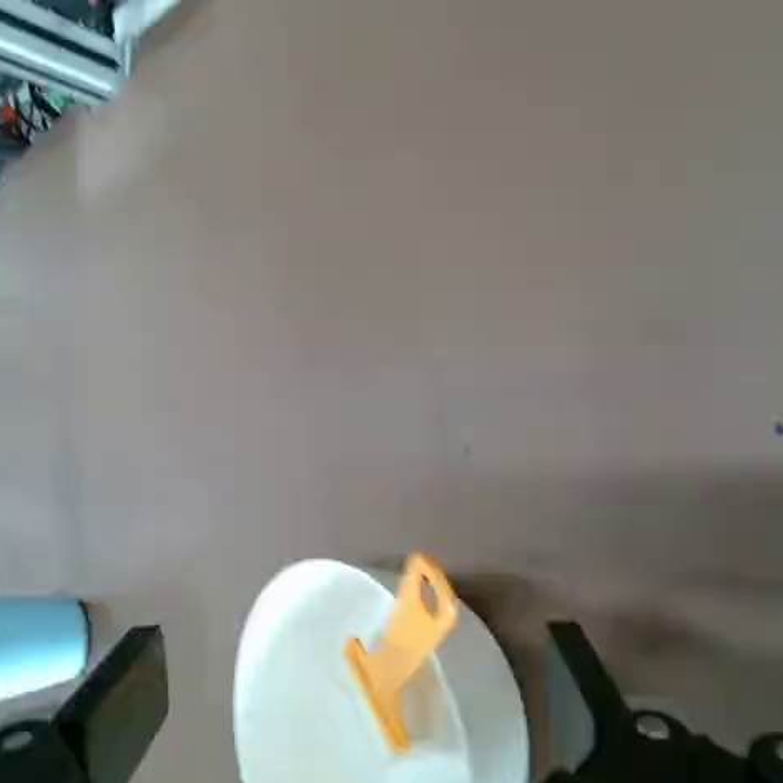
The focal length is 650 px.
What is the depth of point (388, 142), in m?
0.28
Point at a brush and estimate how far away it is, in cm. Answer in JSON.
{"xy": [404, 645], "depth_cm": 20.2}
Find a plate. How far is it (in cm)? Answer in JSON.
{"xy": [310, 665], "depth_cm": 24.5}
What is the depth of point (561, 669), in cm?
11.8
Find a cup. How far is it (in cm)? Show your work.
Position in the image: (7, 649)
Edges: (12, 597), (12, 699)
Span in the image = 699 - 597 = 102 px
Actual span ≈ 6.8 cm
Distance from the camera = focal length · actual span / span in the image = 650 · 6.8 / 102 = 43.3 cm
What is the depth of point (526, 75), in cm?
23.0
